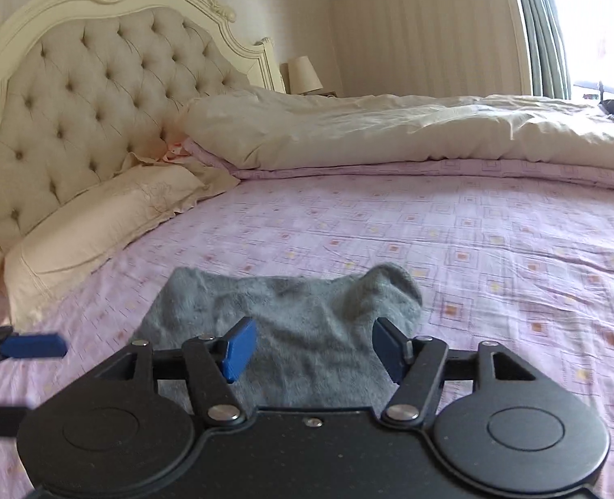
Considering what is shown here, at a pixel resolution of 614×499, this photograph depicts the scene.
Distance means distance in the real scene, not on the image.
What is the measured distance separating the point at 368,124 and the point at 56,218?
2.641ft

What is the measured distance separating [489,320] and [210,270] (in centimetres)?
32.7

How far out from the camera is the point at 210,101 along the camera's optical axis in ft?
2.643

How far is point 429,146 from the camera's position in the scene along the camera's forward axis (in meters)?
0.520

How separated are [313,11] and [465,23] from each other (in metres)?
1.099

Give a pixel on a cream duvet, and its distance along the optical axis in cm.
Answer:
(392, 126), 56.3 cm

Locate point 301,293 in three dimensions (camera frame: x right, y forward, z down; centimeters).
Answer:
(-0.5, 25.0, 3.7)

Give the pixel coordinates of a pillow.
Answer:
(100,227)

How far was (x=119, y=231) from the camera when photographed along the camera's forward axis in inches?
22.95

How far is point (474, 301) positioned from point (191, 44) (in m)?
1.337

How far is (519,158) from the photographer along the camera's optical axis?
1.456ft

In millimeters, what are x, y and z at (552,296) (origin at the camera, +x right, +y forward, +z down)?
(223, 206, 42)

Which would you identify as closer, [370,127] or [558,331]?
[558,331]

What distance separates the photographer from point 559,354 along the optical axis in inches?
6.22

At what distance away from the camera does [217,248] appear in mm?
436

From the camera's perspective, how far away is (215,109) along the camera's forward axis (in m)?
0.790

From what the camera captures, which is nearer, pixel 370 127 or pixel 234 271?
pixel 234 271

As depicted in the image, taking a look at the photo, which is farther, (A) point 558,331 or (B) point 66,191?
(B) point 66,191

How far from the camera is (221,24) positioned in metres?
1.112

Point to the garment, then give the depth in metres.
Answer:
(311, 313), 0.202 metres
